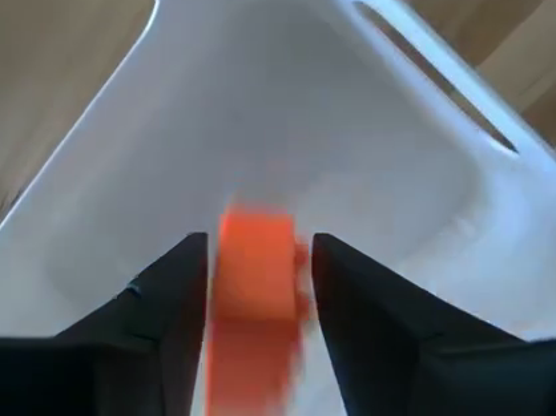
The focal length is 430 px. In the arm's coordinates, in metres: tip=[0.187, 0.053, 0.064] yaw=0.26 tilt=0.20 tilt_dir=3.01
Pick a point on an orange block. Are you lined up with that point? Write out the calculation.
Orange block: pixel (257, 257)
Where the gripper would land: (266, 255)
Error right in the picture ≈ -0.002 m
Error up in the picture ≈ 0.001 m
Picture right, in the arm's axes = (cos(yaw), sin(yaw)) = (cos(0.26), sin(0.26)) = (0.966, 0.257)
Picture up, in the arm's axes = (-sin(yaw), cos(yaw)) = (-0.257, 0.966)
Move = error right × picture right + error up × picture up = -0.002 × (0.966, 0.257) + 0.001 × (-0.257, 0.966) = (-0.002, 0.000) m
Goal = tip + move = (0.187, 0.053) + (-0.002, 0.000) = (0.185, 0.053) m
Length of the move = √((-0.002)² + 0.000²) = 0.002 m
Lined up (within 0.02 m)? 0.002 < 0.02, so yes
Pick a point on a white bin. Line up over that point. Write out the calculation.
White bin: pixel (397, 164)
Where the gripper would land: (266, 255)
Error right in the picture ≈ 0.045 m
Error up in the picture ≈ 0.008 m
Picture right, in the arm's axes = (cos(yaw), sin(yaw)) = (cos(0.26), sin(0.26)) = (0.966, 0.257)
Picture up, in the arm's axes = (-sin(yaw), cos(yaw)) = (-0.257, 0.966)
Move = error right × picture right + error up × picture up = 0.045 × (0.966, 0.257) + 0.008 × (-0.257, 0.966) = (0.041, 0.019) m
Goal = tip + move = (0.187, 0.053) + (0.041, 0.019) = (0.228, 0.072) m
Length of the move = √(0.041² + 0.019²) = 0.045 m
Lined up already (within 0.02 m)? 0.045 ≥ 0.02, so no
